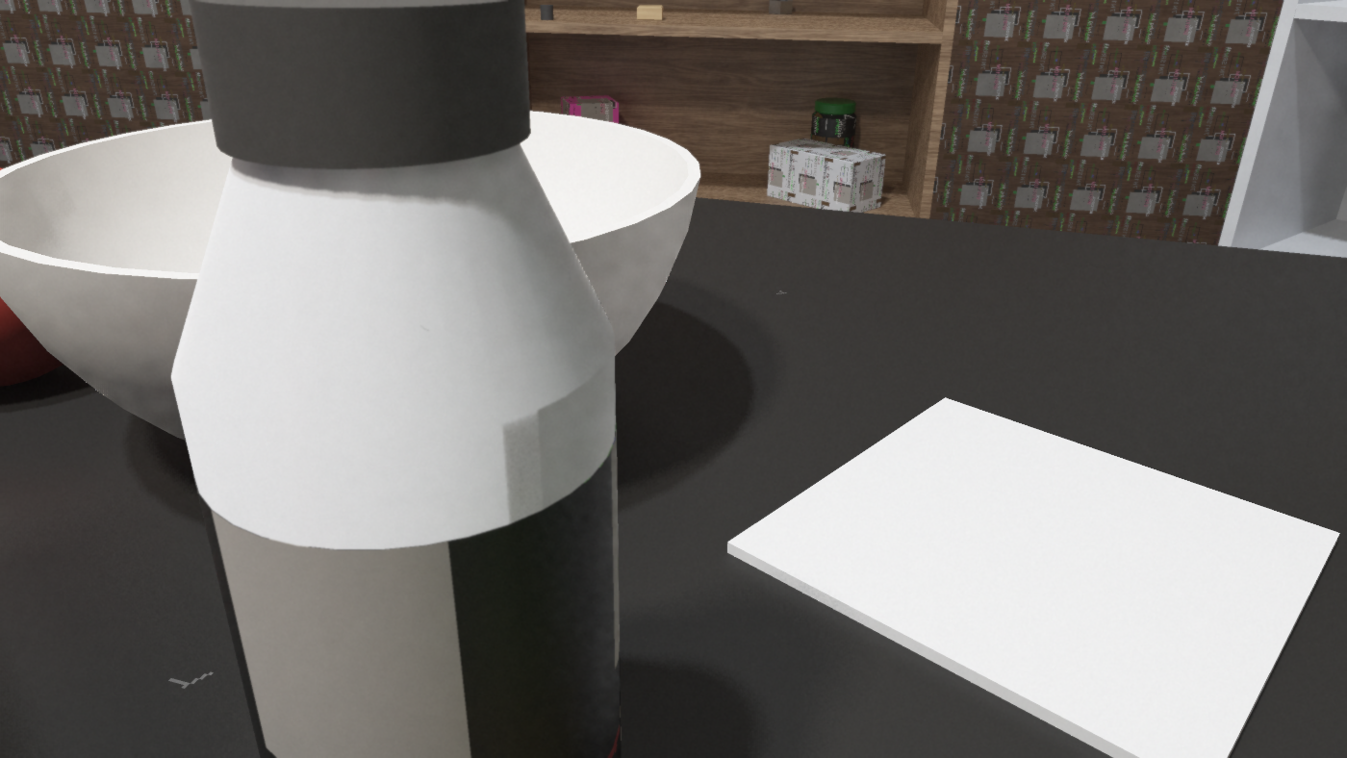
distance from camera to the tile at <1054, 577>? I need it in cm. 19.5 cm.
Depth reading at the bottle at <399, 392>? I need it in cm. 8.5 cm.
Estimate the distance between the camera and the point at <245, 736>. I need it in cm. 15.8 cm.
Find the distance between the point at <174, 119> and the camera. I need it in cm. 345.0 cm.
